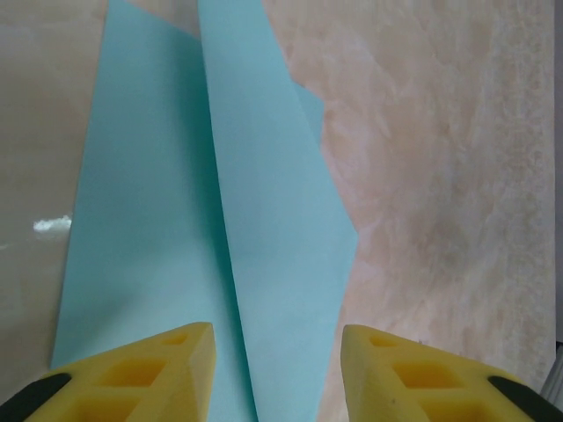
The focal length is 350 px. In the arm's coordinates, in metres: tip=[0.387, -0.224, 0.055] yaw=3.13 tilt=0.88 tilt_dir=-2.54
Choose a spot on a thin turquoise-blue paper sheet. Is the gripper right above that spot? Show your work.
Thin turquoise-blue paper sheet: at (149, 272)
Where the gripper would land: (200, 311)
Error right in the picture ≈ -0.018 m
Error up in the picture ≈ 0.016 m
Picture right, in the arm's axes = (cos(yaw), sin(yaw)) = (cos(3.13), sin(3.13)) = (-1.000, 0.012)
Picture up, in the arm's axes = (-sin(yaw), cos(yaw)) = (-0.012, -1.000)
Move = error right × picture right + error up × picture up = -0.018 × (-1.000, 0.012) + 0.016 × (-0.012, -1.000) = (0.018, -0.016) m
Target = tip + move = (0.387, -0.224) + (0.018, -0.016) = (0.405, -0.240) m
Distance to move = √(0.018² + (-0.016)²) = 0.024 m
Lined up (within 0.02 m)? 0.024 ≥ 0.02, so no
